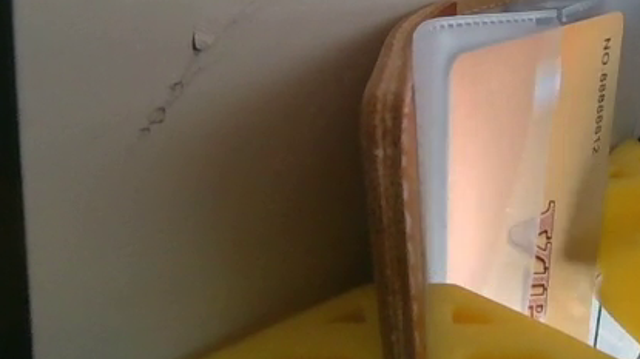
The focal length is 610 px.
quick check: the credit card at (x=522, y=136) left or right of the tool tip Right
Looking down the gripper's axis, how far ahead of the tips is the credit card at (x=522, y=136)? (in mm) 21 millimetres
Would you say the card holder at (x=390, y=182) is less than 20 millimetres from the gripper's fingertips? No
